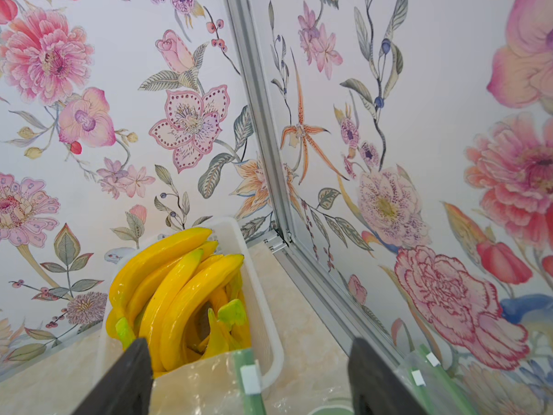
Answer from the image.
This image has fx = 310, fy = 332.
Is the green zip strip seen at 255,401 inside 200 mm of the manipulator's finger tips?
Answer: yes
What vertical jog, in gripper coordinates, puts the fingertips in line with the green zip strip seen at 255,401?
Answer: down: 122 mm
